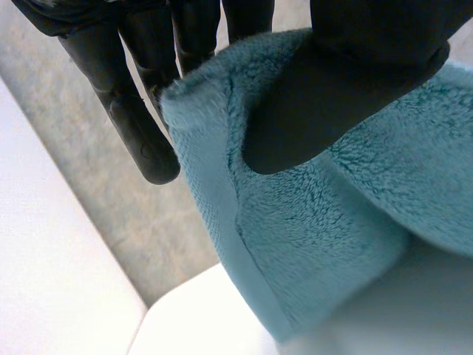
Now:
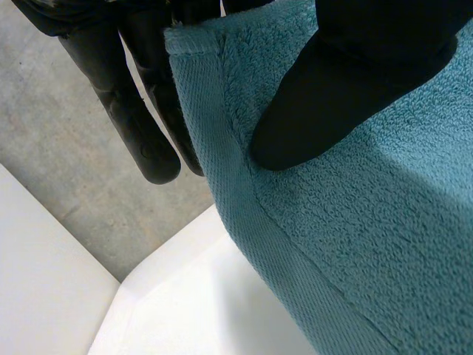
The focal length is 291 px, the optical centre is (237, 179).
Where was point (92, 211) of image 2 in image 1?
[136, 244]
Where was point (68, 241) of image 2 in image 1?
[114, 267]
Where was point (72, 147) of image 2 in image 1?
[130, 190]
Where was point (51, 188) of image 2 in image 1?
[107, 221]
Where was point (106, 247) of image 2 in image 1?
[141, 275]
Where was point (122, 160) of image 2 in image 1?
[167, 206]
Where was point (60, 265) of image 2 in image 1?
[108, 288]
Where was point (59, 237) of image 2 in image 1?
[108, 263]
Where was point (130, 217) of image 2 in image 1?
[165, 253]
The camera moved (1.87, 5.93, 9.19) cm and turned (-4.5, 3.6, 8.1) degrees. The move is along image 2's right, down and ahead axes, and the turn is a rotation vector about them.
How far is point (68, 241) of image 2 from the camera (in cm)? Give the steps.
Same point in image 1: (114, 267)
Lens distortion: small
Without the rotation = (114, 267) rotated by (4.5, -3.6, -8.1) degrees = (107, 262)
Shift in x = 107 - 68 = 39 px
Pixels from centre = 107 - 237 = -130 px
Depth = (focal length × move right - pixels from centre × move ahead) / shift = (291 × 1.87 - (-130) × 9.19) / 39 = (544.17 - (-1194.7)) / 39 = 1738.87 / 39 = 44.6 cm
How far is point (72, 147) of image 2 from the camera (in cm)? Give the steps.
Same point in image 1: (130, 190)
Lens distortion: small
Without the rotation = (130, 190) rotated by (4.5, -3.6, -8.1) degrees = (110, 184)
Shift in x = 110 - 72 = 38 px
Pixels from centre = 110 - 237 = -127 px
Depth = (focal length × move right - pixels from centre × move ahead) / shift = (291 × 1.87 - (-127) × 9.19) / 38 = (544.17 - (-1167.13)) / 38 = 1711.3 / 38 = 45.0 cm
